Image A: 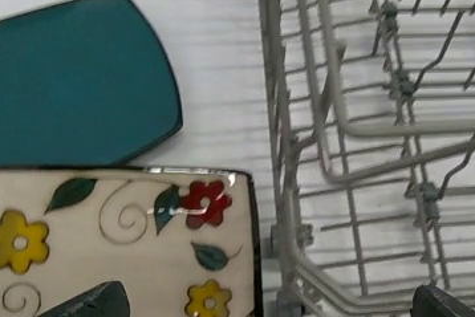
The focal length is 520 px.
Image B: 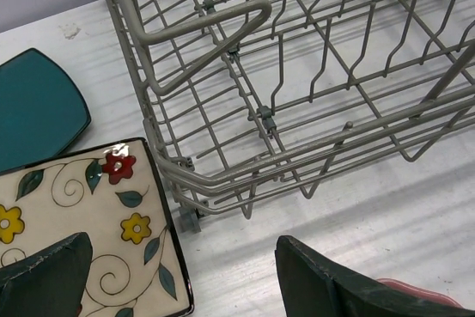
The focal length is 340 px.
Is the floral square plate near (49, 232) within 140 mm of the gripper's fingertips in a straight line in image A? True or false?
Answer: false
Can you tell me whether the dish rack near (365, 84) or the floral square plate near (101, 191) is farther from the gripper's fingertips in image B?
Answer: the dish rack
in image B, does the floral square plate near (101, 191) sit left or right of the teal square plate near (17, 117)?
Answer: right
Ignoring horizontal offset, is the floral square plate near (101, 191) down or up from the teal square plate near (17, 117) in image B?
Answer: down
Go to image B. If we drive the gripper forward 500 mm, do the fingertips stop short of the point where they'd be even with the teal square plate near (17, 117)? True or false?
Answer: false
